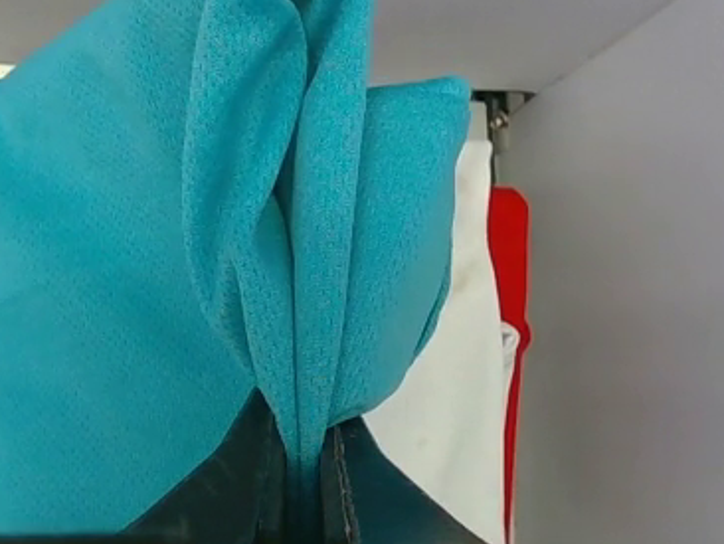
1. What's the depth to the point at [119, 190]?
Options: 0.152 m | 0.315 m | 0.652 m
0.152 m
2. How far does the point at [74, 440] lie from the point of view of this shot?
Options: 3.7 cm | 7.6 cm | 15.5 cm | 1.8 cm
15.5 cm
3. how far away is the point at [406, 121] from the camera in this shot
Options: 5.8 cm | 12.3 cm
12.3 cm
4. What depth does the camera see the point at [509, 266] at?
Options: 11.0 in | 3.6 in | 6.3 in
11.0 in
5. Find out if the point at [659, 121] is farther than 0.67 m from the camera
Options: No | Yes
No
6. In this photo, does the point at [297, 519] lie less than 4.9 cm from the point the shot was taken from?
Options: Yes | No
No
